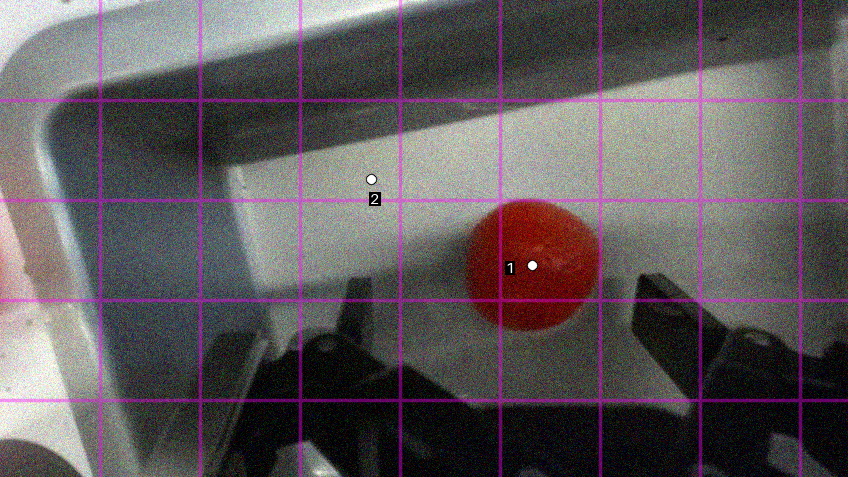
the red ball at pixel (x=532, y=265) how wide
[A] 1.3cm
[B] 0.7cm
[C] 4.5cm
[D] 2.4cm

C

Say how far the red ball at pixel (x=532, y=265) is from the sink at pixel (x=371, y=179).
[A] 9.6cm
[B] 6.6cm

B

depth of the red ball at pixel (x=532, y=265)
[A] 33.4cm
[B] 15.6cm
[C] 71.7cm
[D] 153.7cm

B

